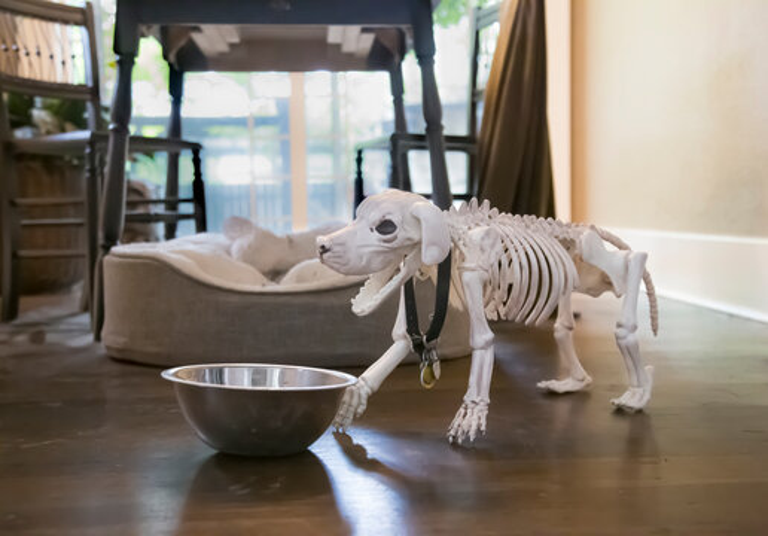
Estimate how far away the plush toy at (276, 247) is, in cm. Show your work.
Endpoints: (224, 221), (341, 227)
Physical span: about 32.0 cm
Apparent span = sqrt((341 - 224)^2 + (227 - 221)^2) = 117 px
Focal length: about 830 px
Depth = focal length * physical span / apparent span = 830 * 32.0 / 117 = 227.0 cm
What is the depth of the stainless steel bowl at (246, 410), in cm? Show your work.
Endpoints: (164, 379), (356, 379)
Physical span: about 23.8 cm
Apparent span = 356 - 164 = 192 px
Depth = focal length * physical span / apparent span = 830 * 23.8 / 192 = 102.9 cm
